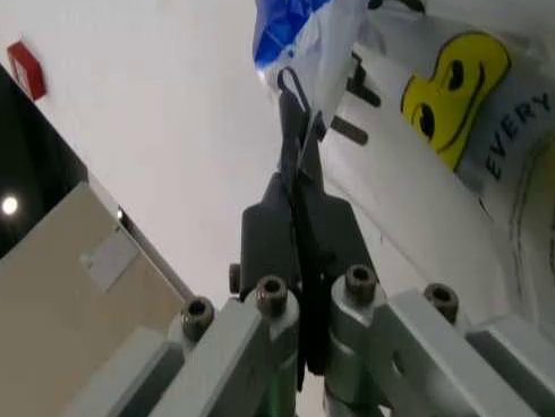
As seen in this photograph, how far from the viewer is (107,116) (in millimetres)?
812

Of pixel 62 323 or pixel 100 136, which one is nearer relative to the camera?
pixel 100 136

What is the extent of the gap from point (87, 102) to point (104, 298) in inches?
65.17

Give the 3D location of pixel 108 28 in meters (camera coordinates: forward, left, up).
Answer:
(0.657, 0.319, 0.253)

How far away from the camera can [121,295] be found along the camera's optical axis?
228.5cm

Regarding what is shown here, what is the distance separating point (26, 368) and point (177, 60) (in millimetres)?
2019

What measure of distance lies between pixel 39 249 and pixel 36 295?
0.772 feet

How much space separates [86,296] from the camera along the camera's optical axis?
86.95 inches

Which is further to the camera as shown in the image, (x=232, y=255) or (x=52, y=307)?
(x=52, y=307)

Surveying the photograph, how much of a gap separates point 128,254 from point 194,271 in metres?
1.714

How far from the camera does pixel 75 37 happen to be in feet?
2.421

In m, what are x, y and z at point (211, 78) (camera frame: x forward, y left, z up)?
(0.565, 0.105, 0.152)

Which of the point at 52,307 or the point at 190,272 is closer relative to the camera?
the point at 190,272

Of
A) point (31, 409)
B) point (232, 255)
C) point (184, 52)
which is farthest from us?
point (31, 409)

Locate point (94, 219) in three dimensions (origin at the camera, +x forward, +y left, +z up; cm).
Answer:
(244.4, 126.3, -5.7)

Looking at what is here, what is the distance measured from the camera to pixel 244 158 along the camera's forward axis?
0.607 m

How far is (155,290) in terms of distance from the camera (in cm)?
237.8

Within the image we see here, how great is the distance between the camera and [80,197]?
8.102 feet

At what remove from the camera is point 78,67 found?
788mm

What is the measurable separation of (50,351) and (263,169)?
202.7 centimetres

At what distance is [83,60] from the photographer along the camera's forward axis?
2.497 feet

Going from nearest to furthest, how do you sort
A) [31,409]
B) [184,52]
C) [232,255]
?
[184,52] → [232,255] → [31,409]

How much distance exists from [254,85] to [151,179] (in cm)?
40.4
